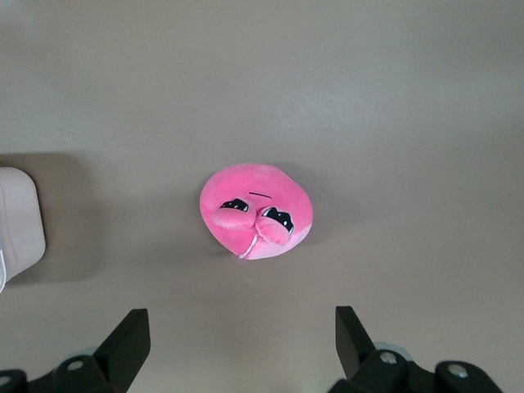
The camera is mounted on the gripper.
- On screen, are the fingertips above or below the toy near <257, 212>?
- below
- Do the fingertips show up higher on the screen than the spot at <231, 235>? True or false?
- false
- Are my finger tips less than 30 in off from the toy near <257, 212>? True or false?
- true
